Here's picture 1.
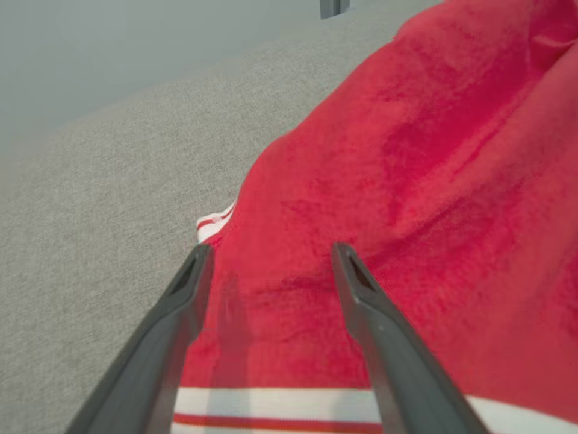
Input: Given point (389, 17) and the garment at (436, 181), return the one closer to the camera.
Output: the garment at (436, 181)
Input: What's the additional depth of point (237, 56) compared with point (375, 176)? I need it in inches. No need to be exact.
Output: roughly 7 inches
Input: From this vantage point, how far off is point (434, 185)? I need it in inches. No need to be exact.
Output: roughly 5 inches
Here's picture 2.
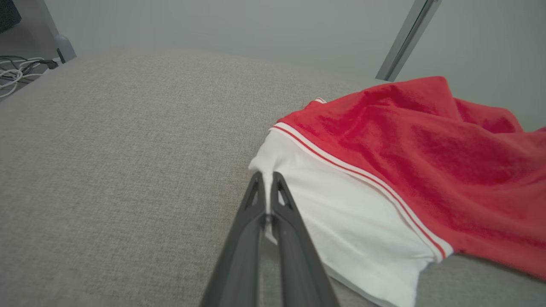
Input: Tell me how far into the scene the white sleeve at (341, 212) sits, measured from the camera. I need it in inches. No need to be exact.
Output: roughly 6 inches
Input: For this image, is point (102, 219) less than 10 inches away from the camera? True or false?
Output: true
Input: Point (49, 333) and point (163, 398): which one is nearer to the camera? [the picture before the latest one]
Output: point (163, 398)
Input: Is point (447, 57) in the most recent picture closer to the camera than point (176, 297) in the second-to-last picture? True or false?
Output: false
